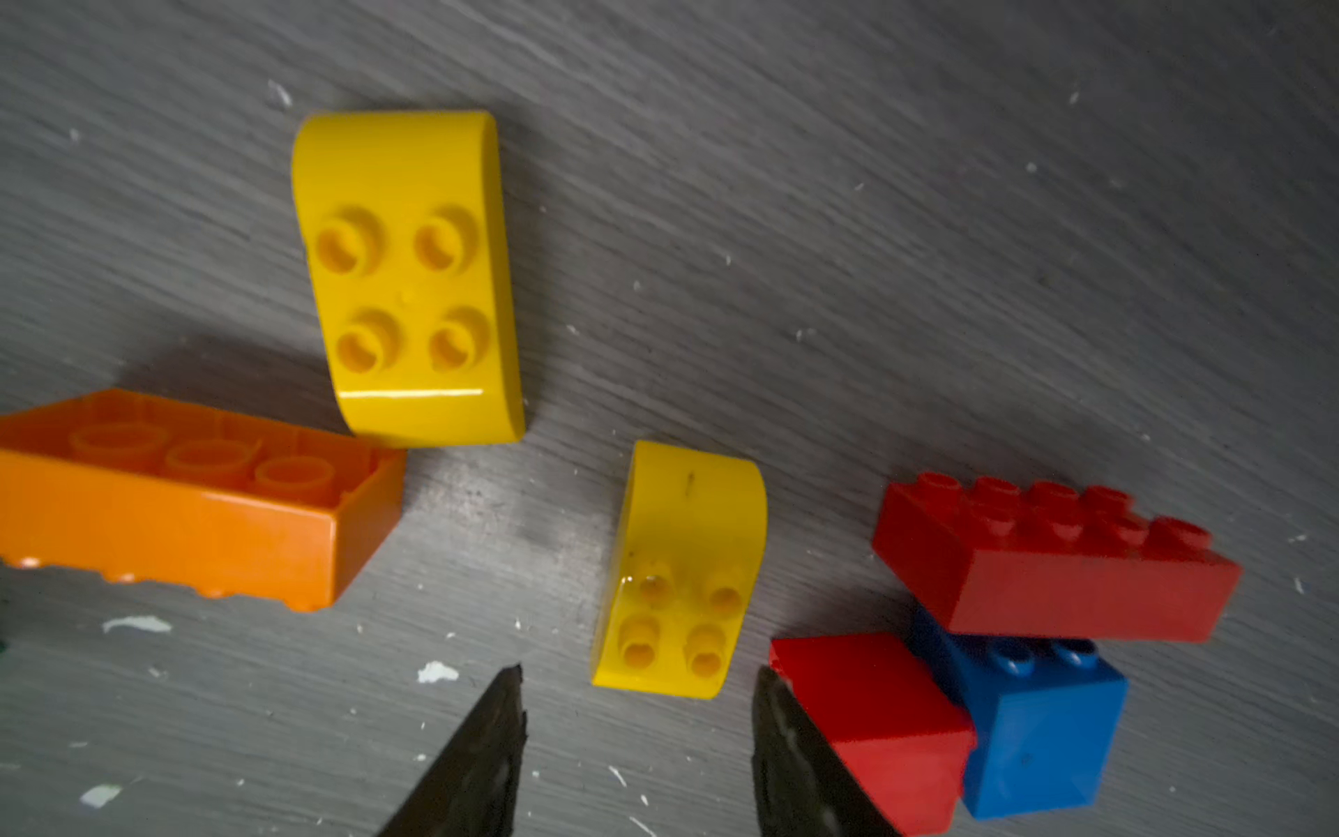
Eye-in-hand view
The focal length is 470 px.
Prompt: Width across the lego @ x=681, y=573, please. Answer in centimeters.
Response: The lego @ x=681, y=573: about 3.3 cm.

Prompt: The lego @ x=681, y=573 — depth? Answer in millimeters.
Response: About 106 mm from the camera.

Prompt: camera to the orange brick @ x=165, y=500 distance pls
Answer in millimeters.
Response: Looks like 81 mm.

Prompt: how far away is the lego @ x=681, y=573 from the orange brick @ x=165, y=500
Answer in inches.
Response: Approximately 3.8 in.

